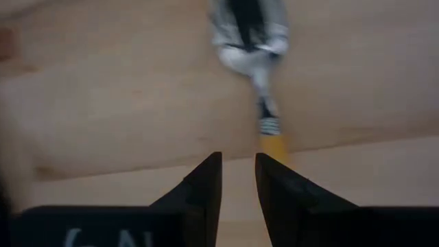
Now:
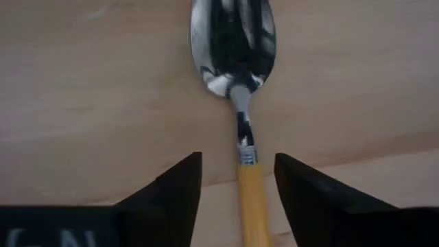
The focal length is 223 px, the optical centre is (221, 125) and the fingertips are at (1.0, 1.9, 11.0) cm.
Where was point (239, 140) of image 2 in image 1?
[260, 113]
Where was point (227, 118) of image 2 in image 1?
[249, 93]
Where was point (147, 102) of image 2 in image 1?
[184, 82]
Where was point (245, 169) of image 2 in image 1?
[267, 139]
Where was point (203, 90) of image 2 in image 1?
[228, 69]
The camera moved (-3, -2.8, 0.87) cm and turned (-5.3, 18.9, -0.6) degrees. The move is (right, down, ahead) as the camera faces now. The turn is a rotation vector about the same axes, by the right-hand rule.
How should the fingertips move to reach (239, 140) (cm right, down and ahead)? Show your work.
Match in image 1: (260, 113)
Lens distortion: small
Without the rotation = (260, 113) rotated by (5.3, -18.9, 0.6) degrees = (186, 92)
Shift in x = 186 - 239 = -53 px
Pixels from centre = 186 - 221 = -35 px
Depth = (focal length · move right - pixels from centre · move ahead) / shift = (223 · (-3) - (-35) · 0.87) / (-53) = (-669 - (-30.45)) / (-53) = -638.55 / (-53) = 12.0 cm
Right of the camera = (x - centre x) · depth / focal length = (239 - 221) · 12.0 / 223 = 1.0 cm
Down from the camera = (y - centre y) · depth / focal length = (140 - 125) · 12.0 / 223 = 0.8 cm
Offset = (right, down, depth) - fingertips = (1.0, 0.8, 12.0) - (1.0, 1.9, 11.0) = (0.0, -1.1, 1.0) cm
Would the fingertips close on that exact spot? maybe
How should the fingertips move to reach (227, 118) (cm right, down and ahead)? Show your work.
Match in image 1: (249, 93)
Lens distortion: small
Without the rotation = (249, 93) rotated by (5.3, -18.9, 0.6) degrees = (175, 71)
Shift in x = 175 - 227 = -52 px
Pixels from centre = 175 - 221 = -46 px
Depth = (focal length · move right - pixels from centre · move ahead) / shift = (223 · (-3) - (-46) · 0.87) / (-52) = (-669 - (-40.02)) / (-52) = -628.98 / (-52) = 12.1 cm
Right of the camera = (x - centre x) · depth / focal length = (227 - 221) · 12.1 / 223 = 0.3 cm
Down from the camera = (y - centre y) · depth / focal length = (118 - 125) · 12.1 / 223 = -0.4 cm
Offset = (right, down, depth) - fingertips = (0.3, -0.4, 12.1) - (1.0, 1.9, 11.0) = (-0.7, -2.3, 1.1) cm
Would the fingertips close on that exact spot? no
